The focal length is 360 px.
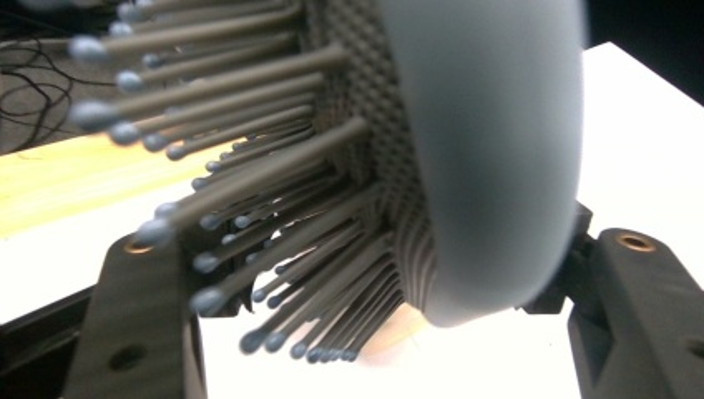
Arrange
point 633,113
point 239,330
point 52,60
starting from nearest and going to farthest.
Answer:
point 239,330, point 633,113, point 52,60

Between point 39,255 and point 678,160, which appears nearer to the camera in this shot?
point 39,255

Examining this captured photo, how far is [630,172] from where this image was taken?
1.026 feet

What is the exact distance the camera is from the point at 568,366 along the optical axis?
21.5 cm

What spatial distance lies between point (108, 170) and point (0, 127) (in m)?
1.236

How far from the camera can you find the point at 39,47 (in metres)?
1.339

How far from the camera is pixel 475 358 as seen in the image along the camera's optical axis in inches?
8.39

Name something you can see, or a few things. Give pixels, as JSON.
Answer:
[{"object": "hairbrush", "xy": [488, 150]}]

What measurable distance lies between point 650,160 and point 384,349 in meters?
0.301

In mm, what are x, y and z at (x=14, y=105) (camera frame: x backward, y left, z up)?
(-1169, 1104, 308)

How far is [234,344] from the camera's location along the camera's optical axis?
205 mm

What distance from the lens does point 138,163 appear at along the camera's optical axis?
0.955 feet

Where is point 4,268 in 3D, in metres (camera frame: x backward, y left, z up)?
(-0.218, 0.212, -0.042)

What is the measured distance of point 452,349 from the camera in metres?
0.214

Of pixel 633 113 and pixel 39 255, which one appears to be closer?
pixel 39 255

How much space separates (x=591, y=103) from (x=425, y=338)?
30.3 cm

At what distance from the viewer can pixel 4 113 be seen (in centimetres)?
114.4

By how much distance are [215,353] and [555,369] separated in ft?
0.653
